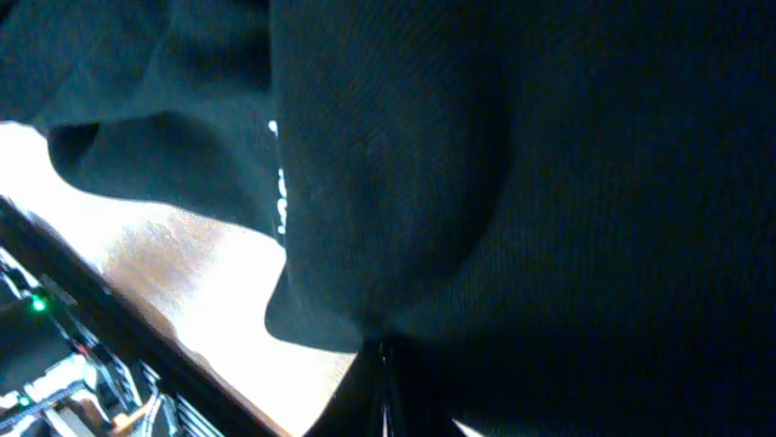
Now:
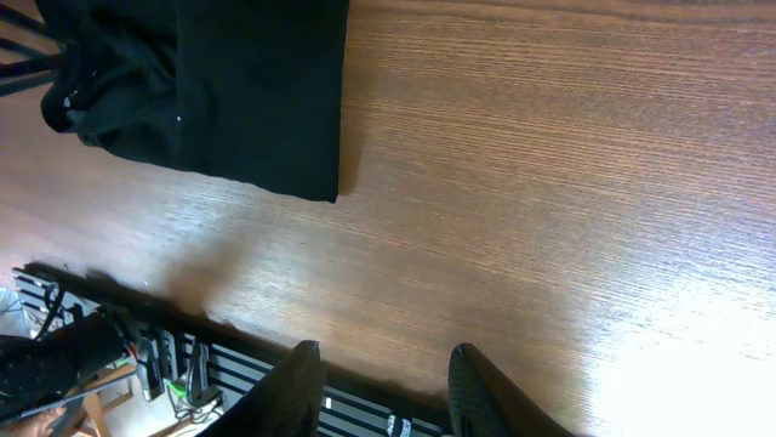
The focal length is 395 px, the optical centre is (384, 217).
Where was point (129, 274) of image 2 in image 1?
[79, 247]
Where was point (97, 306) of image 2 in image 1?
[36, 286]
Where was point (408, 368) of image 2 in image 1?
out of view
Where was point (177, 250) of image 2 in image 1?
[128, 253]
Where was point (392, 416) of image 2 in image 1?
out of view
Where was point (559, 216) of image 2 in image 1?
out of view
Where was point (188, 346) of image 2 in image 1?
[152, 378]
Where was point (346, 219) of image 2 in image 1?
hidden
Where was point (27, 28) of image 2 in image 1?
out of view
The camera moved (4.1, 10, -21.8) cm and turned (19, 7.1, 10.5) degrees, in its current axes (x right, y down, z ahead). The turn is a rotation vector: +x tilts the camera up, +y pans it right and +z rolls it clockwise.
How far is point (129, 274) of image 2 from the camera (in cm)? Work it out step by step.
Same point in image 1: (79, 247)
Lens distortion: small
Corrected for the turn = (79, 247) rotated by (-19, -7.1, -10.5) degrees = (-26, 478)
Parallax in y = 478 − 274 = 204 px
Pixels from centre = 478 − 217 = 261 px
Depth = (focal length × move down − pixels from centre × move ahead) / parallax = (395 × 10 − 261 × (-21.8)) / 204 = (3950 − (-5689.8)) / 204 = 9639.8 / 204 = 47.3 cm
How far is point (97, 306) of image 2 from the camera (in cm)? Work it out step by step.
Same point in image 1: (36, 286)
Lens distortion: small
Corrected for the turn = (36, 286) rotated by (-19, -7.1, -10.5) degrees = (-98, 551)
Parallax in y = 551 − 306 = 245 px
Pixels from centre = 551 − 217 = 334 px
Depth = (focal length × move down − pixels from centre × move ahead) / parallax = (395 × 10 − 334 × (-21.8)) / 245 = (3950 − (-7281.2)) / 245 = 11231.2 / 245 = 45.8 cm
